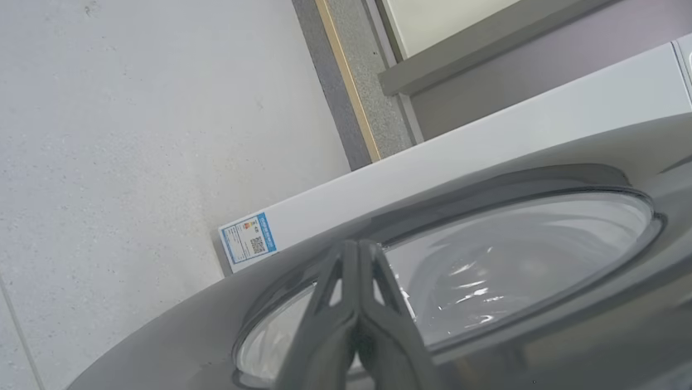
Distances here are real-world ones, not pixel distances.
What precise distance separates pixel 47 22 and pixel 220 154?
35.4 cm

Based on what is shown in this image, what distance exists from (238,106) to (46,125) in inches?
16.79

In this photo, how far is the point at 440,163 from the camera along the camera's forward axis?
0.482 m

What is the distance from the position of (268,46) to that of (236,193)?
0.493 metres

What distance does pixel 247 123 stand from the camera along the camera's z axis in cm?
97.6

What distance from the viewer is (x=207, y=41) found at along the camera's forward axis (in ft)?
3.081

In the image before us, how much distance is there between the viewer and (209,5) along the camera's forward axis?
3.185ft

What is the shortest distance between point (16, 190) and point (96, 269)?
0.144m

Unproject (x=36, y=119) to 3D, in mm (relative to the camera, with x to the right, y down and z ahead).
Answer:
(-435, -105, 584)

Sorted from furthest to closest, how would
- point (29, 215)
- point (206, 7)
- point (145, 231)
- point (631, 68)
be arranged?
point (206, 7) > point (145, 231) > point (29, 215) > point (631, 68)

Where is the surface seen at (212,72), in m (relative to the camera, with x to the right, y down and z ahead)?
(-0.297, -0.272, 0.924)

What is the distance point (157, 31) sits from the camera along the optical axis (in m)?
0.808

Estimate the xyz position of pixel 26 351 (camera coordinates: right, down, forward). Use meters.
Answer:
(-0.390, 0.191, 0.497)

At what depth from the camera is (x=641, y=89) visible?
0.389 m

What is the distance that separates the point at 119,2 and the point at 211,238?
0.457 m

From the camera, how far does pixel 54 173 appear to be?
58.4cm

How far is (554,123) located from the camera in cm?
42.5

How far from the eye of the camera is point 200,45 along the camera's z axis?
3.001ft

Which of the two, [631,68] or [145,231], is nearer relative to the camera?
[631,68]

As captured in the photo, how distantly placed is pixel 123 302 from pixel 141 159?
0.791 ft

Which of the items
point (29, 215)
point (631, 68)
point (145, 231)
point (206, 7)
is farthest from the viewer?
point (206, 7)

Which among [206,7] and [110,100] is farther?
[206,7]
